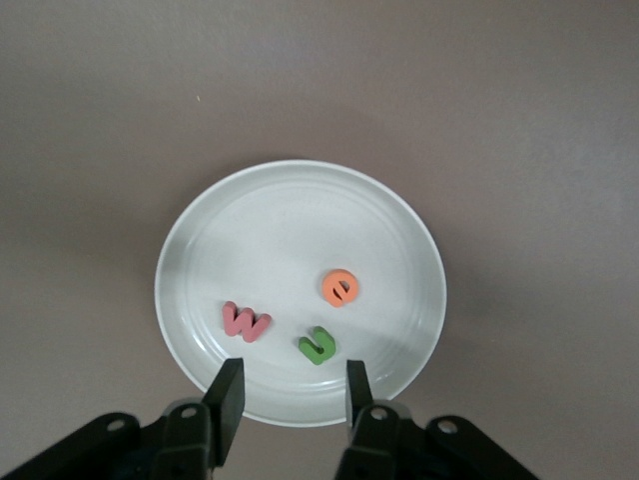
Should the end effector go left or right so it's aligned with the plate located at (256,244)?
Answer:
left
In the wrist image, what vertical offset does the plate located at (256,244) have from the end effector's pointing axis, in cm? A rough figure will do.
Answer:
up by 4
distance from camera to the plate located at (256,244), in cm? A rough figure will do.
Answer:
27
